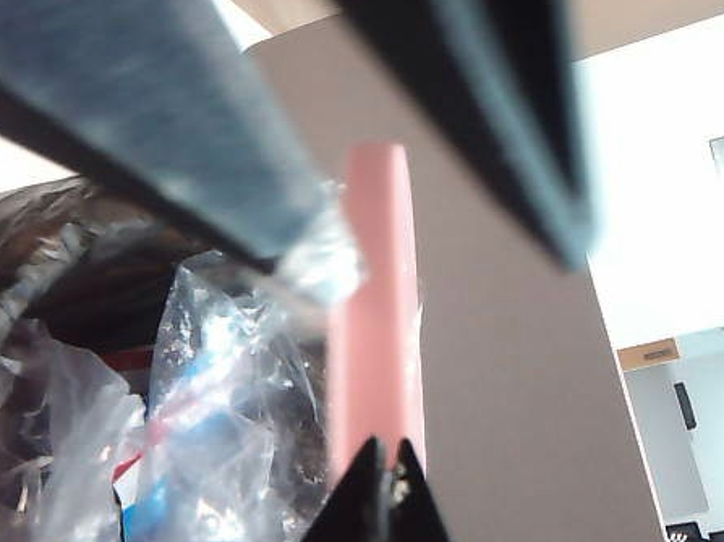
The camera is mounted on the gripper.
left or right to line up w/ the black bag seen at x=21, y=254?
A) right B) left
-> B)
How far in front of the tool tip does the black bag seen at x=21, y=254 sit along the gripper's axis, ignoring sideways offset?
A) 3 inches B) 2 inches
-> A)
